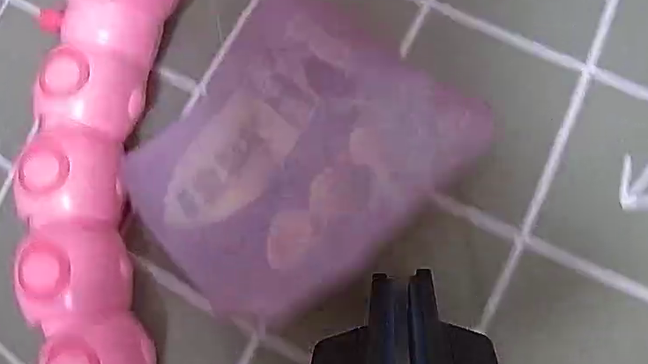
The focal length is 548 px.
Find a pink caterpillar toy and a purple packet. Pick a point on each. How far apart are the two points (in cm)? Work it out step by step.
Pink caterpillar toy: at (85, 163), depth ≈ 12.8 cm
Purple packet: at (305, 163), depth ≈ 13.4 cm
Gap in the image plane ≈ 5.9 cm
Depth gap = 13.4 - 12.8 = 0.6 cm
Distance = sqrt(gap in the image plane^2 + depth gap^2) = sqrt(5.9^2 + 0.6^2) = 5.9 cm
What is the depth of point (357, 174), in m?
0.133
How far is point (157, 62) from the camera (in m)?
0.154
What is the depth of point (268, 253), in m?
0.128
